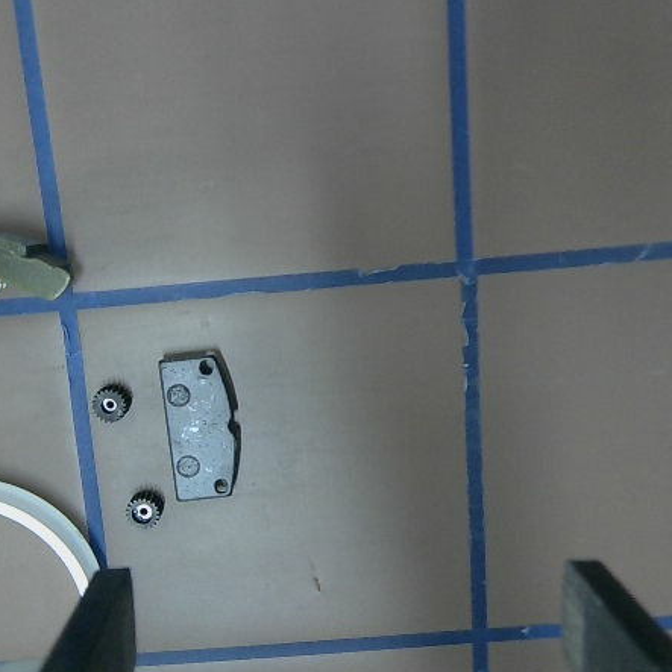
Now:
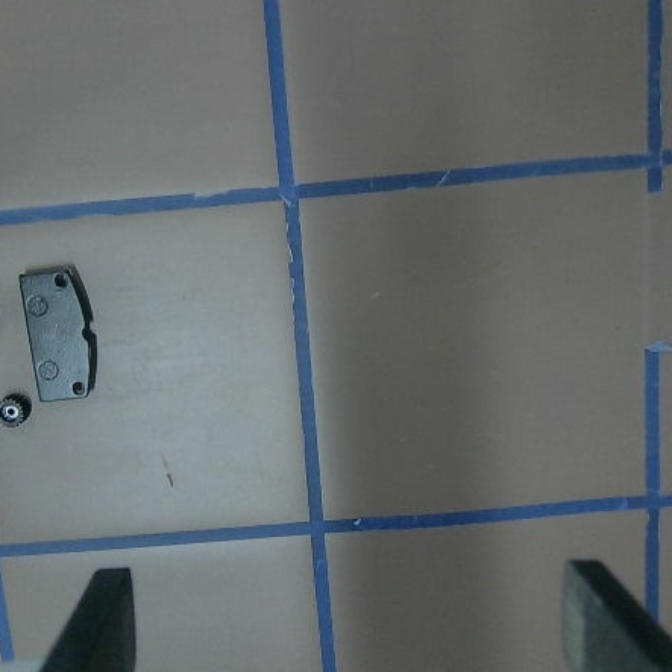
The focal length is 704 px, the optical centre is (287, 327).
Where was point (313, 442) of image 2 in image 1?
[480, 543]
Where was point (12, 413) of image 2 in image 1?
[145, 513]
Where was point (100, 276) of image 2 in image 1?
[248, 361]
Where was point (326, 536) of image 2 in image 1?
[490, 645]
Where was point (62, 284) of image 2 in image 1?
[208, 371]
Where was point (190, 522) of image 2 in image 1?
[338, 630]
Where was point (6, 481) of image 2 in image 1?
[133, 586]
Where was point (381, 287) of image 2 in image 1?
[565, 374]
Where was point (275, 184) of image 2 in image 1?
[451, 259]
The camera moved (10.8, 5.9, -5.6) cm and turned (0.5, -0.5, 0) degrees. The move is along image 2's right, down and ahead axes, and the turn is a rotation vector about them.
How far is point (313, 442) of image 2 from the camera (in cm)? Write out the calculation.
Same point in image 1: (480, 543)
Lens distortion: small
Corrected for the turn = (480, 543) rotated by (-0.5, 0.5, 0) degrees = (487, 550)
Parallax in x = 487 − 313 = 174 px
Pixels from centre = 487 − 287 = 200 px
Depth = (focal length × move right − pixels from centre × move ahead) ÷ parallax = (704 × 10.8 − 200 × (-5.6)) ÷ 174 = (7603.2 − (-1120)) ÷ 174 = 8723.2 ÷ 174 = 50.1 cm
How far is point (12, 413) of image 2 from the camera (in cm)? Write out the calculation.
Same point in image 1: (145, 513)
Lens distortion: small
Corrected for the turn = (145, 513) rotated by (-0.5, 0.5, 0) degrees = (151, 519)
Parallax in x = 151 − 12 = 139 px
Pixels from centre = 151 − 287 = -136 px
Depth = (focal length × move right − pixels from centre × move ahead) ÷ parallax = (704 × 10.8 − (-136) × (-5.6)) ÷ 139 = (7603.2 − 761.6) ÷ 139 = 6841.6 ÷ 139 = 49.2 cm
